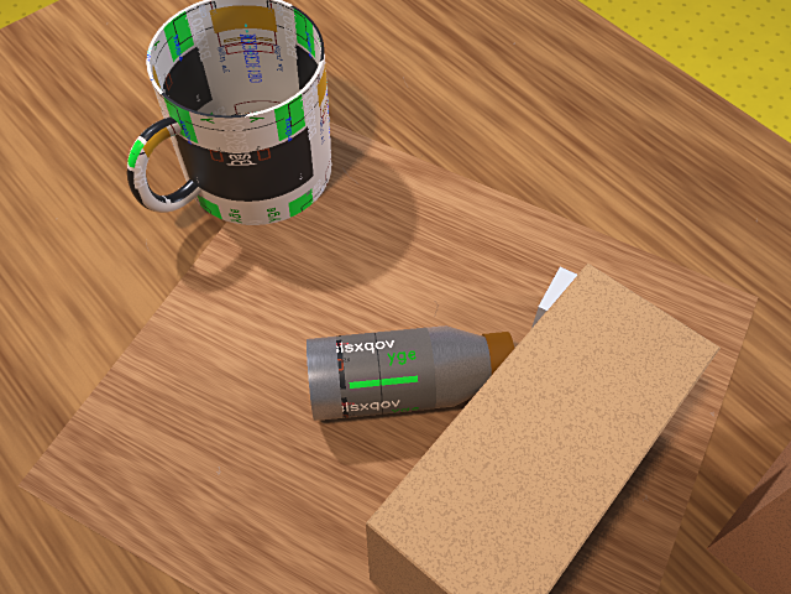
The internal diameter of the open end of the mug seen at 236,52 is 9 cm.
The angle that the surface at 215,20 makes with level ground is 90 degrees.
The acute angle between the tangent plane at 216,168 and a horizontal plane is 89 degrees.
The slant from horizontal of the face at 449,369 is 30 degrees.
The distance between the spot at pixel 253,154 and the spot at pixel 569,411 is 22 cm.
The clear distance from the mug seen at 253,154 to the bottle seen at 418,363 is 10 cm.
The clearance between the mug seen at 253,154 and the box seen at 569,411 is 17 cm.
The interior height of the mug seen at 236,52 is 9 cm.
